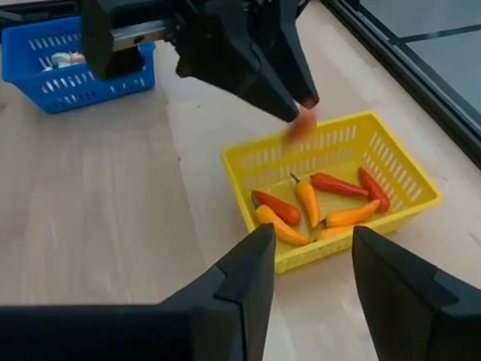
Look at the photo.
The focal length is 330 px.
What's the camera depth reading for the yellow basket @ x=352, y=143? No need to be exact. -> 32 cm.
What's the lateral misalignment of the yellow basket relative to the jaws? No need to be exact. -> Right 6 cm.
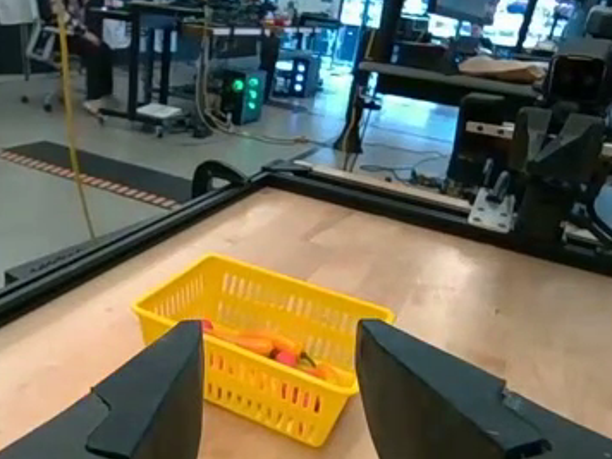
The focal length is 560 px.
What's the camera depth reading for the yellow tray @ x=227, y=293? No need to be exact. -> 44 cm.
